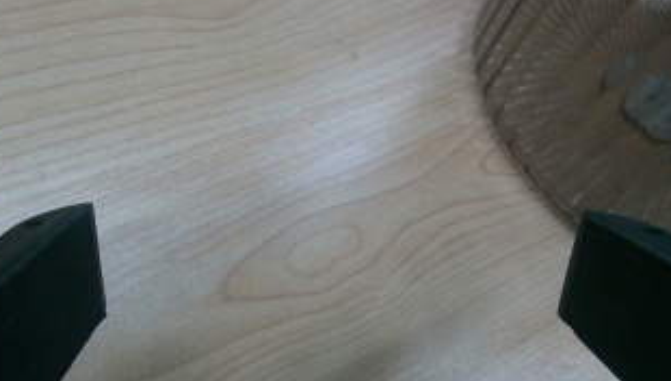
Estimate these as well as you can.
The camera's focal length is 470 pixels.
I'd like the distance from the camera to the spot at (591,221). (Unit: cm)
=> 8.6 centimetres
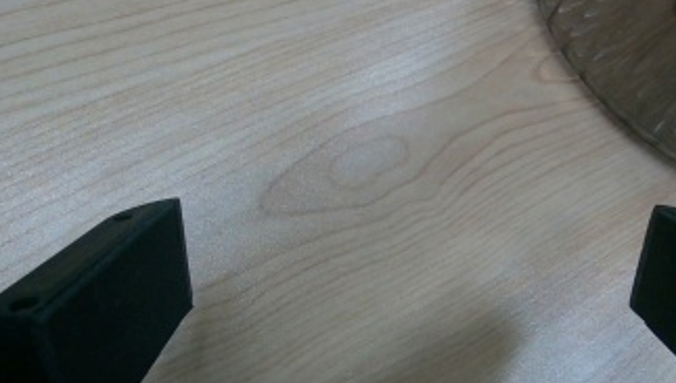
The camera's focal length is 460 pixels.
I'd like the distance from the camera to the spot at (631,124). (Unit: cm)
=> 13.8 centimetres
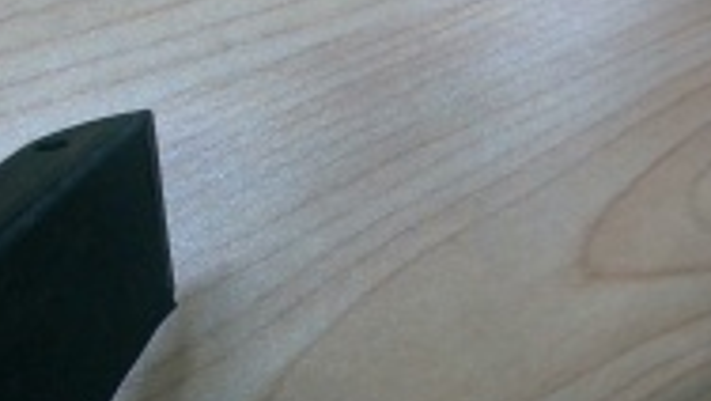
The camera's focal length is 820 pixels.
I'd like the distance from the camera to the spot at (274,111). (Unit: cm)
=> 12.0 centimetres
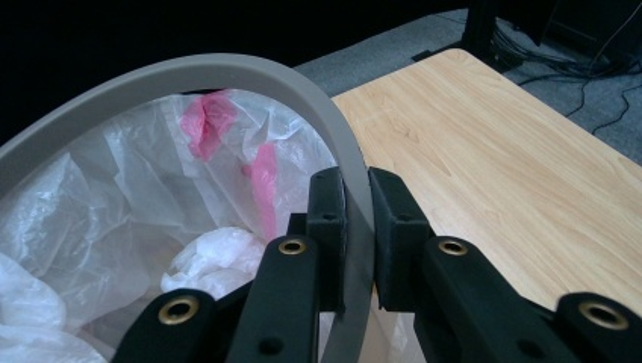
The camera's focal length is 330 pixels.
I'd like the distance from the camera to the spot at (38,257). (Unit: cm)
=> 16.8 centimetres
